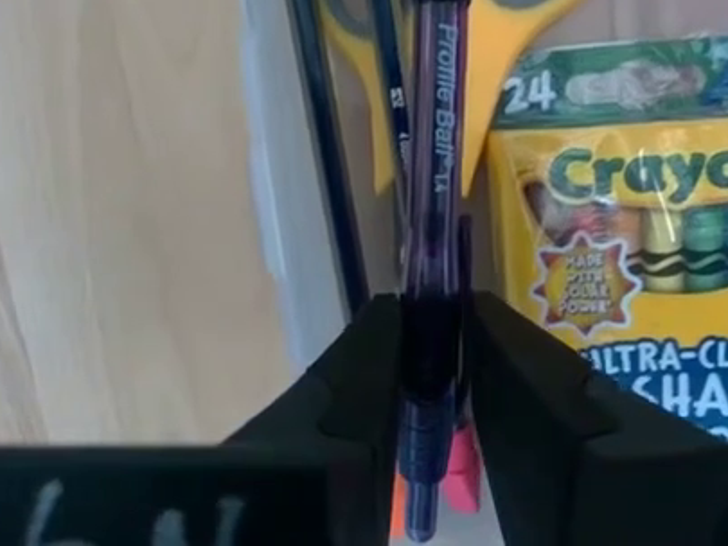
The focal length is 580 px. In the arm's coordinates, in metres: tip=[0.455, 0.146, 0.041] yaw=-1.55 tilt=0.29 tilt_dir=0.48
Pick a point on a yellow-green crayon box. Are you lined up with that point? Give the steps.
Yellow-green crayon box: at (692, 266)
Spot straight below the gripper: (446, 320)
Offset right in the image ≈ 0.048 m
Offset up in the image ≈ 0.009 m
Image right, in the arm's axes = (cos(yaw), sin(yaw)) = (cos(-1.55), sin(-1.55)) = (0.021, -1.000)
Image up, in the arm's axes = (-sin(yaw), cos(yaw)) = (1.000, 0.021)
Move = offset right × image right + offset up × image up = 0.048 × (0.021, -1.000) + 0.009 × (1.000, 0.021) = (0.010, -0.048) m
New position = tip + move = (0.455, 0.146) + (0.010, -0.048) = (0.465, 0.098) m
Distance to move = √(0.010² + (-0.048)²) = 0.049 m
Lined up (within 0.02 m)? 0.049 ≥ 0.02, so no
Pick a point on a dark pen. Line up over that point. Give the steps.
Dark pen: at (432, 114)
Spot straight below the gripper: (446, 320)
Offset right in the image ≈ -0.002 m
Offset up in the image ≈ 0.037 m
Image right, in the arm's axes = (cos(yaw), sin(yaw)) = (cos(-1.55), sin(-1.55)) = (0.021, -1.000)
Image up, in the arm's axes = (-sin(yaw), cos(yaw)) = (1.000, 0.021)
Move = offset right × image right + offset up × image up = -0.002 × (0.021, -1.000) + 0.037 × (1.000, 0.021) = (0.037, 0.003) m
New position = tip + move = (0.455, 0.146) + (0.037, 0.003) = (0.492, 0.149) m
Distance to move = √(0.037² + 0.003²) = 0.037 m
Lined up before the move (within 0.02 m)? 0.037 ≥ 0.02, so no
